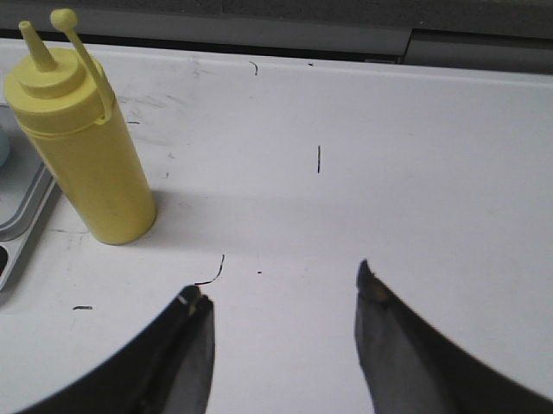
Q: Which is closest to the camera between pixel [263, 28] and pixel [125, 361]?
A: Pixel [125, 361] is closer.
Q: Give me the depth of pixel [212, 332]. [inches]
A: Somewhere near 4.7 in.
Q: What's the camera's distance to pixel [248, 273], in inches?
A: Estimated at 14.7 in.
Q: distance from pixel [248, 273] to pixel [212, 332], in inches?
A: Just about 10.1 in.
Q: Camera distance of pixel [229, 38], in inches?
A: Close to 21.0 in.
